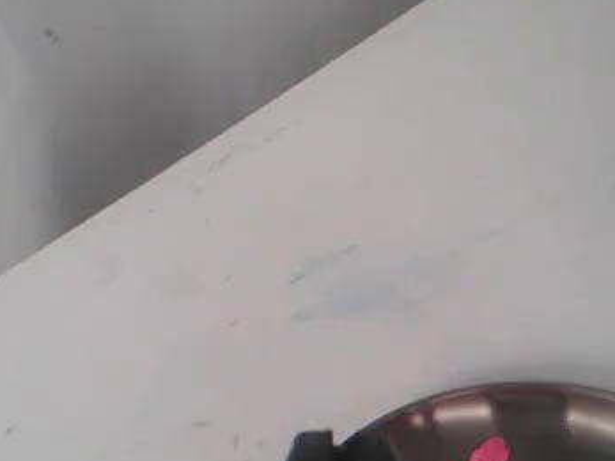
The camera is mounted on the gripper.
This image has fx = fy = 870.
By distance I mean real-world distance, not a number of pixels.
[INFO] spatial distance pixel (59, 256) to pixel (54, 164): 10 cm.
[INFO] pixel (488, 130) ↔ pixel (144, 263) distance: 26 cm.
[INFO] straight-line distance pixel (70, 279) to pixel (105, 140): 15 cm.
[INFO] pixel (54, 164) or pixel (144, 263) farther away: Pixel (54, 164).
